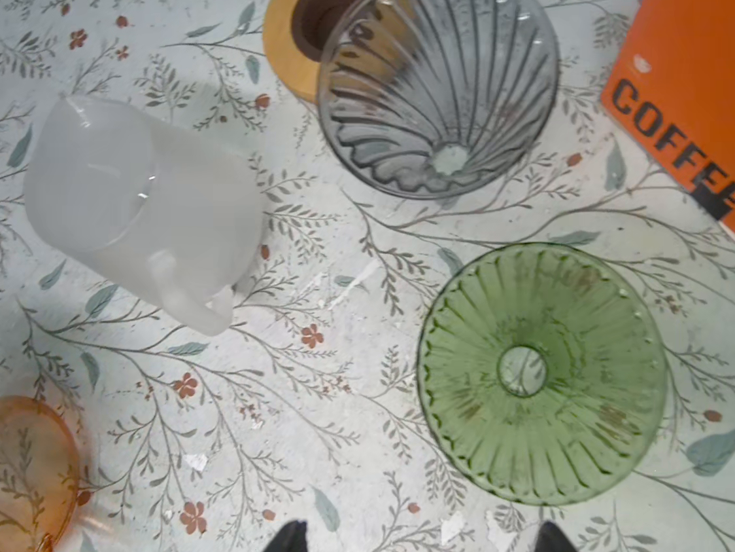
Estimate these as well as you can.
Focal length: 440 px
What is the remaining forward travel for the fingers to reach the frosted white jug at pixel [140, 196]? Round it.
about 0.15 metres
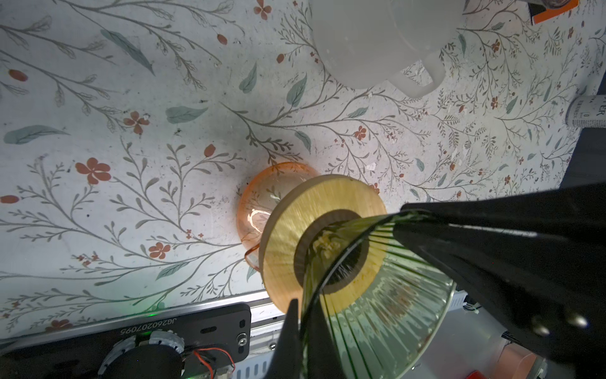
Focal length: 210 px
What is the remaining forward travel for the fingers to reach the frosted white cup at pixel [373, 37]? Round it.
about 0.12 metres
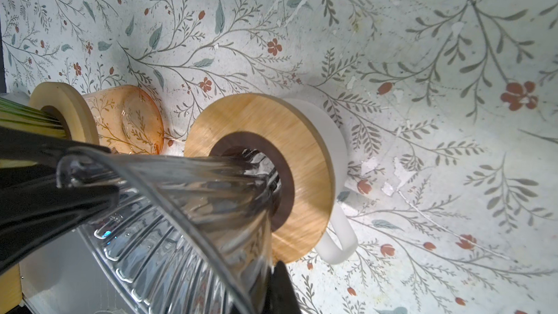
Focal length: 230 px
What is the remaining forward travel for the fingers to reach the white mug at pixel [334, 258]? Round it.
about 0.09 metres
